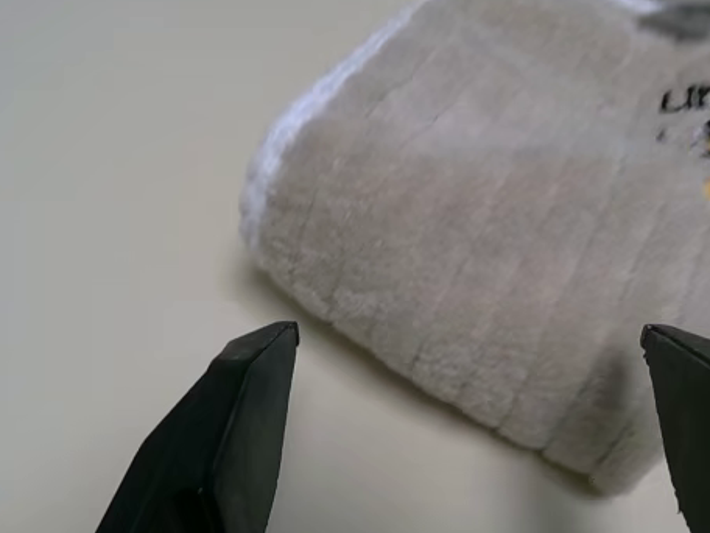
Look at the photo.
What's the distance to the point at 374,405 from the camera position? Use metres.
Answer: Approximately 0.178 m
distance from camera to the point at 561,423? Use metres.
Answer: Approximately 0.155 m
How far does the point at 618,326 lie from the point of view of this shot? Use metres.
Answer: Approximately 0.149 m
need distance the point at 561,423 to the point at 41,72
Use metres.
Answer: Approximately 0.268 m
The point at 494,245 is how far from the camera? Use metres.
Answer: Approximately 0.160 m
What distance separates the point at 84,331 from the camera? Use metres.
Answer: Approximately 0.199 m
